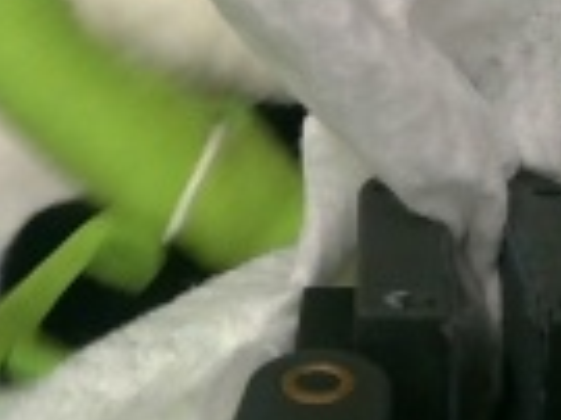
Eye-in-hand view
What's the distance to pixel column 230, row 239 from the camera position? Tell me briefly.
11.2 cm, roughly.
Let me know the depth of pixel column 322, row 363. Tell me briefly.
It's 7.3 cm away.
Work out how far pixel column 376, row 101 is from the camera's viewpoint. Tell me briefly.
9.1 cm, roughly.
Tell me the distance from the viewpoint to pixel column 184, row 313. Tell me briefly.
Looks like 11.1 cm.
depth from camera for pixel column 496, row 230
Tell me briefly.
Somewhere near 9.7 cm.
